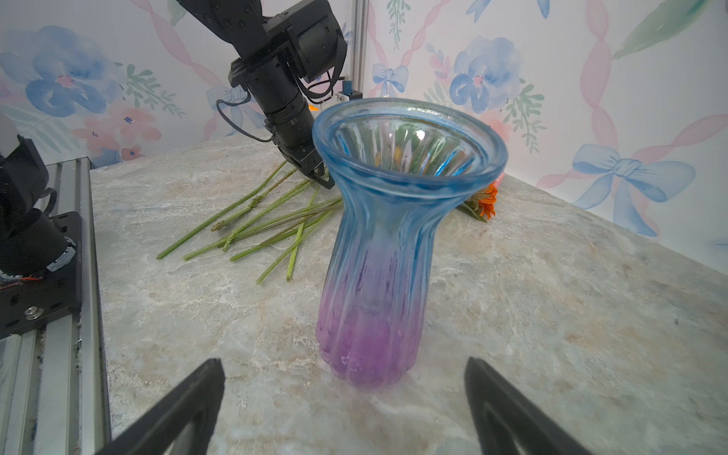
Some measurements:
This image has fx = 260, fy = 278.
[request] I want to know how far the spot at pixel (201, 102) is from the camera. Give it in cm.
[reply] Approximately 61.8 cm.
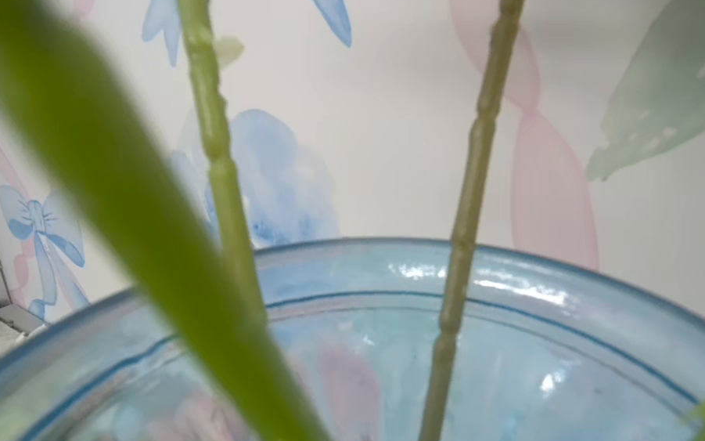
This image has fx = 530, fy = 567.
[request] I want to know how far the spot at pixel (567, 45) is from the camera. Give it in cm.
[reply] Approximately 20.6 cm.
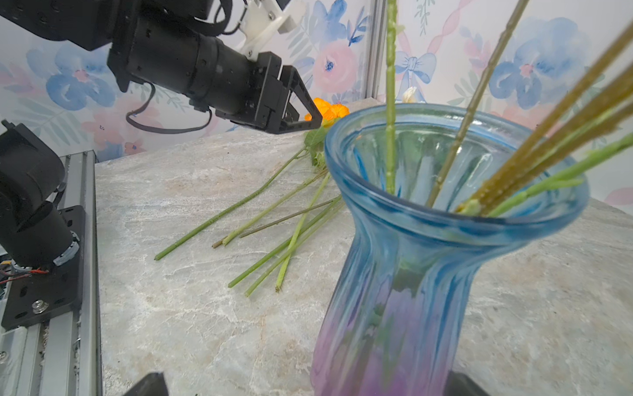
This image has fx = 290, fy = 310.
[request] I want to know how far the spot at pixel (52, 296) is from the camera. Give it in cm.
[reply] Approximately 31.4 cm.
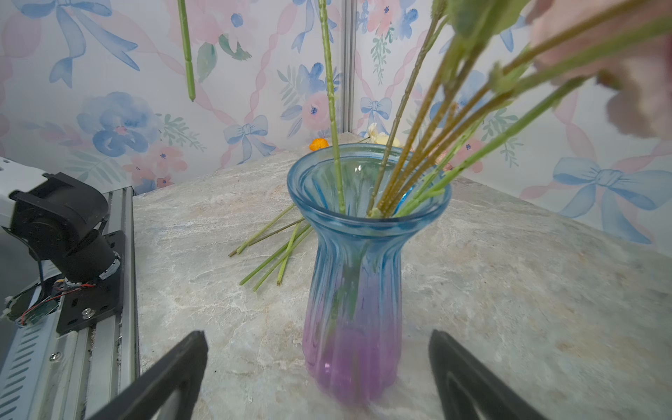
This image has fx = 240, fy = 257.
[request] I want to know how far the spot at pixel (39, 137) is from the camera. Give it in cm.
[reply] Approximately 50.2 cm.
